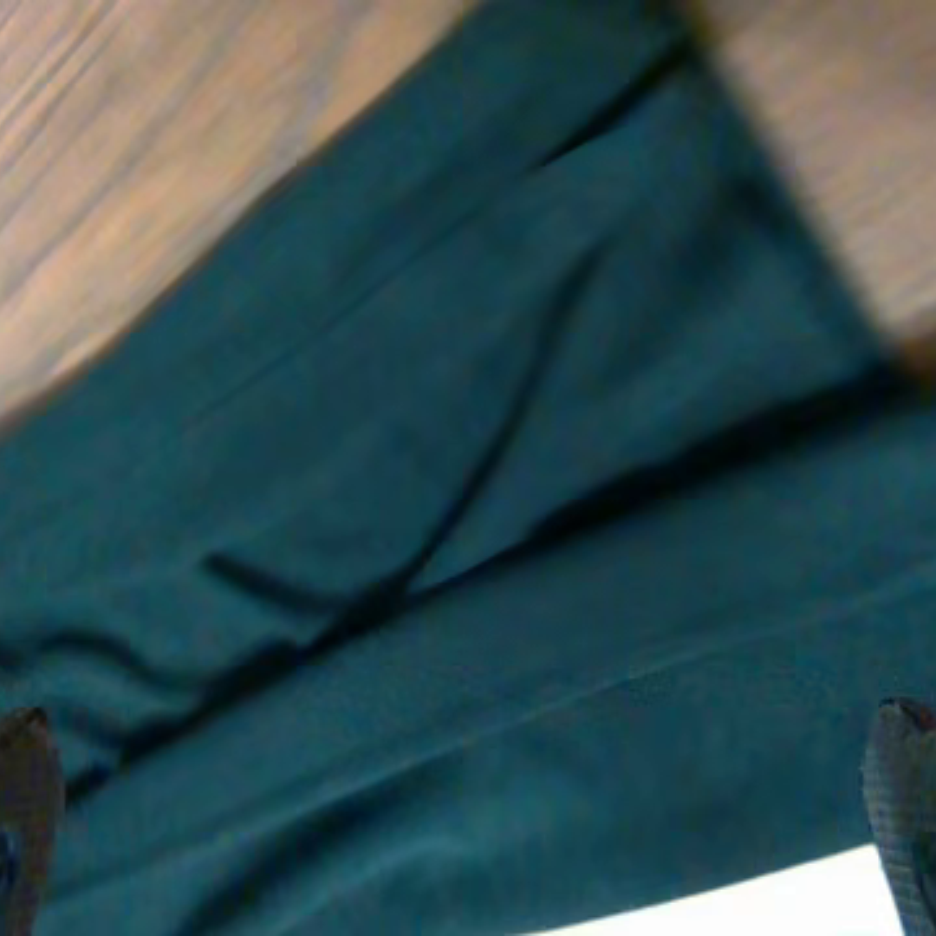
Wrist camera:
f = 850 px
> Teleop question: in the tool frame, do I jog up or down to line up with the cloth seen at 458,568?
down
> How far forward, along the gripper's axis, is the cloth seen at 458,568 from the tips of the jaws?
13.6 cm
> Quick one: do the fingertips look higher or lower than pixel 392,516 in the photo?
lower
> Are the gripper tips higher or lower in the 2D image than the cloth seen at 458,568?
lower
